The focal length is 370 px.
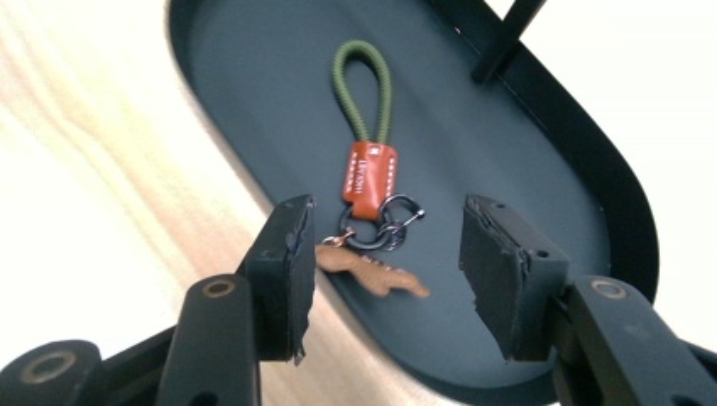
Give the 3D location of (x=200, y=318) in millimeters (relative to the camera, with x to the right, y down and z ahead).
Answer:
(-26, 19, 60)

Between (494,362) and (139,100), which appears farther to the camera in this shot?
(139,100)

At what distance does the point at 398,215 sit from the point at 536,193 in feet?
0.26

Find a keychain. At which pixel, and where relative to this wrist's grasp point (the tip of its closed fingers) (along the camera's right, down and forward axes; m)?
(369, 178), offset (-0.003, -0.019, 0.082)

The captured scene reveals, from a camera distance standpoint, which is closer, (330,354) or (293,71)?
(330,354)

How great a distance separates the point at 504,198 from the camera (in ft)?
0.67

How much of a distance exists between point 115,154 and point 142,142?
0.051 feet

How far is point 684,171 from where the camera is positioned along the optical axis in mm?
213

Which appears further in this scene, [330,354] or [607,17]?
[607,17]

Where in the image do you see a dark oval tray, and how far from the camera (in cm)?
(525, 153), 21.0 cm

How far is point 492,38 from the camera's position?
205 mm

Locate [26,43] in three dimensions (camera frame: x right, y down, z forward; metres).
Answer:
(-0.191, -0.092, 0.210)

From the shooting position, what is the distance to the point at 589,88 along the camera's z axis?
22.1 centimetres

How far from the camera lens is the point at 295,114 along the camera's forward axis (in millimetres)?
209

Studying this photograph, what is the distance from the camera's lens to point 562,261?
0.07 metres

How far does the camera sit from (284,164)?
7.99 inches

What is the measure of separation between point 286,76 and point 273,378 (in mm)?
163

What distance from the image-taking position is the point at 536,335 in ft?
0.25
